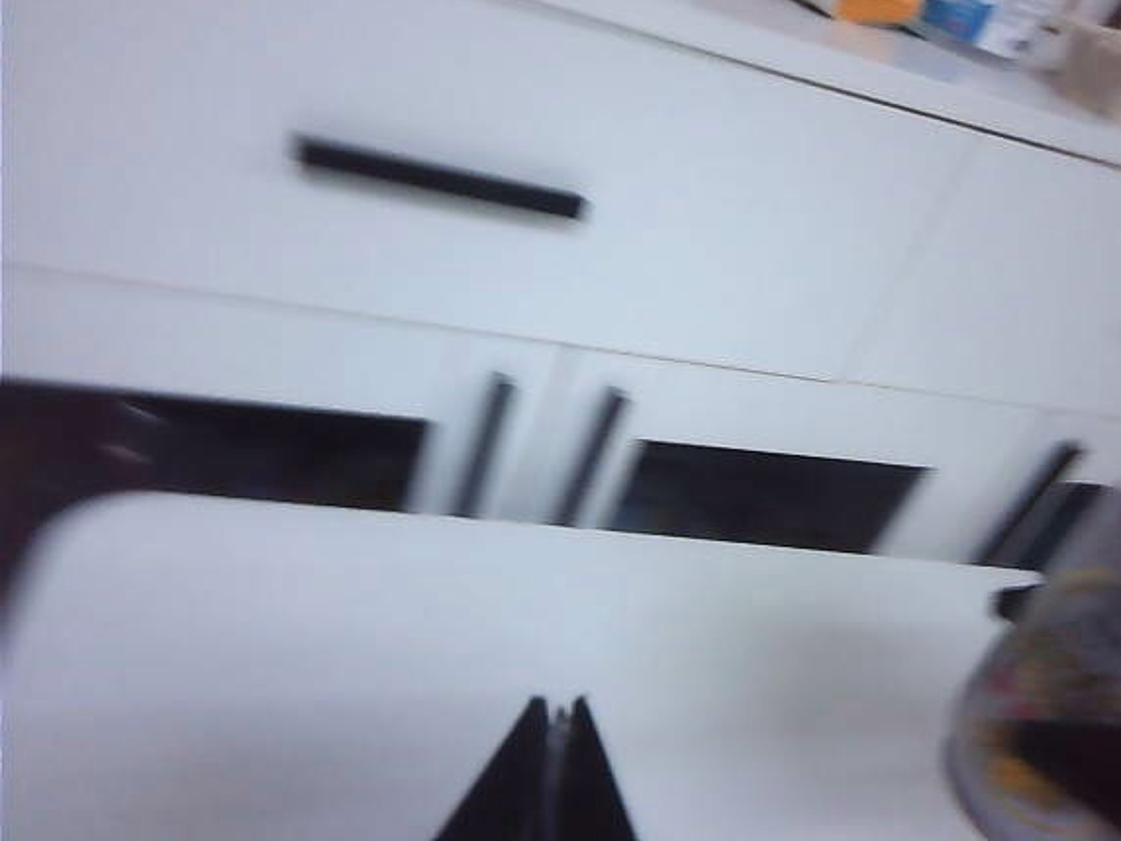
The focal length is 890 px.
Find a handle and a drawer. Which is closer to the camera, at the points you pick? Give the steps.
Handle: pixel (316, 153), depth ≈ 43.4 cm
Drawer: pixel (759, 202), depth ≈ 52.6 cm
Comparison: 43.4 < 52.6
Closer to the camera: handle
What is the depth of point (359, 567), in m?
0.511
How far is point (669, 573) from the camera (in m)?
0.590
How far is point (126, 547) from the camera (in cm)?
47.1
